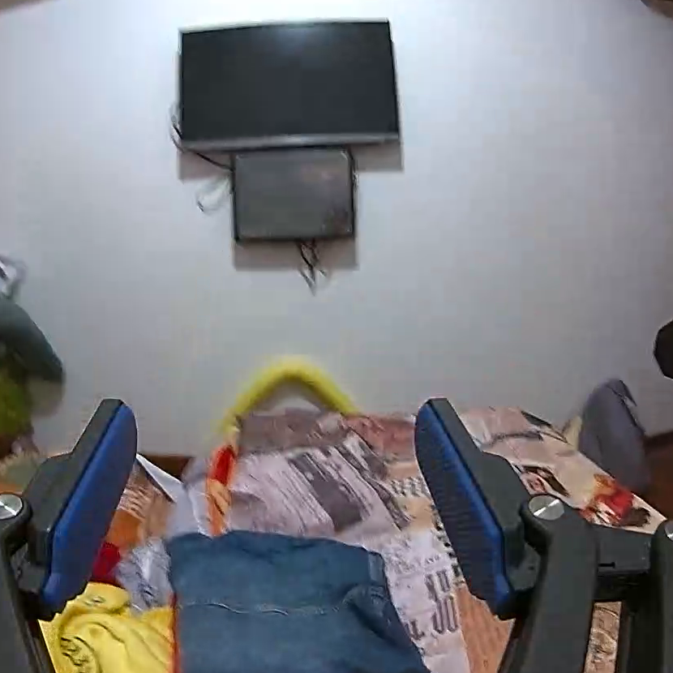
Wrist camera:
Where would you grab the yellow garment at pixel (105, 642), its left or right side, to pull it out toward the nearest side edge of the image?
Left
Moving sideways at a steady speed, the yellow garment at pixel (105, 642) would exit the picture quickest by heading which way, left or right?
Left
